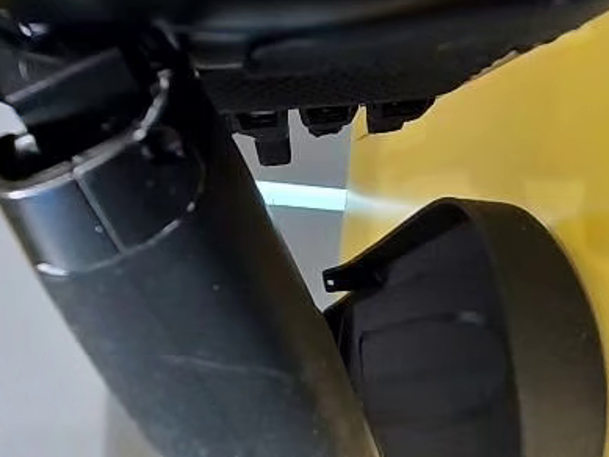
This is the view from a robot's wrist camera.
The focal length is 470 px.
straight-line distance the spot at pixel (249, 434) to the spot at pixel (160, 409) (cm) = 1.4
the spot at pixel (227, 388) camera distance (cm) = 6.6
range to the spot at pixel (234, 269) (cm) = 6.1
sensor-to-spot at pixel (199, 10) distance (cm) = 5.1
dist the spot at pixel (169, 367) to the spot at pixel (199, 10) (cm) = 4.4
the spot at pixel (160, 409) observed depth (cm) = 6.6
